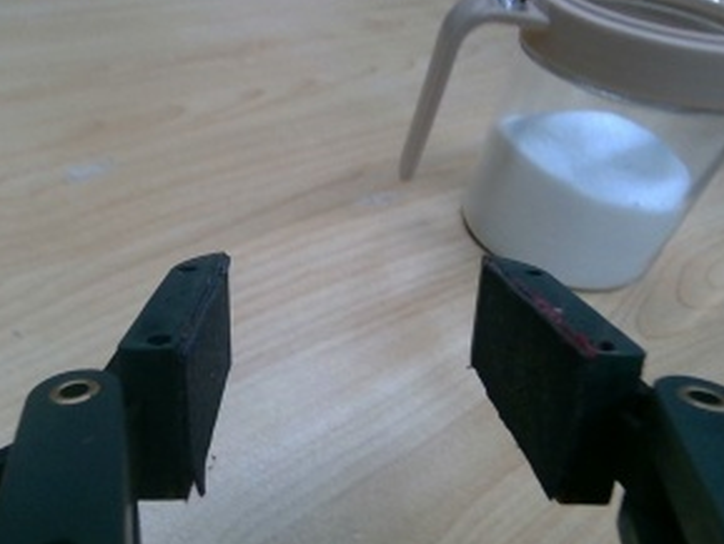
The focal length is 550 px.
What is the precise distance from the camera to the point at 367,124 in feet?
0.96

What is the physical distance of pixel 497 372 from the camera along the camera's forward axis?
97mm

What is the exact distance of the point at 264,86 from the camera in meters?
0.31

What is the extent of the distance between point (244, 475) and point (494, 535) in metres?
0.07

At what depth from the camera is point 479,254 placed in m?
0.23

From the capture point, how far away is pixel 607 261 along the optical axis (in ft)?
0.69

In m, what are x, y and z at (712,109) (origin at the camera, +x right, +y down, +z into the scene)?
(0.100, -0.047, 0.168)

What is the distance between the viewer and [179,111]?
0.27 m

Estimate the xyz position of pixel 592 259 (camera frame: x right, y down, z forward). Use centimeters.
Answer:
(8.3, -0.5, 20.8)

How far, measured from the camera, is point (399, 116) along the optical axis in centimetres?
30.5

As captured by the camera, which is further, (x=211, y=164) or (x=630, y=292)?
(x=211, y=164)

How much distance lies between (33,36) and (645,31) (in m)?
0.33

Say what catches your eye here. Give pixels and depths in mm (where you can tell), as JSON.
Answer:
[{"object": "clear jar", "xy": [622, 126]}, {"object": "wooden table", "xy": [21, 154], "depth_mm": 227}]

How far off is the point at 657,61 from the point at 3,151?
0.822 feet

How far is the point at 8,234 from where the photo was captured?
0.19 meters

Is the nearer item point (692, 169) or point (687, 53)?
point (687, 53)

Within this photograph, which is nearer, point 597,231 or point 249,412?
point 249,412

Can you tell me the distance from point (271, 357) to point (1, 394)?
79mm
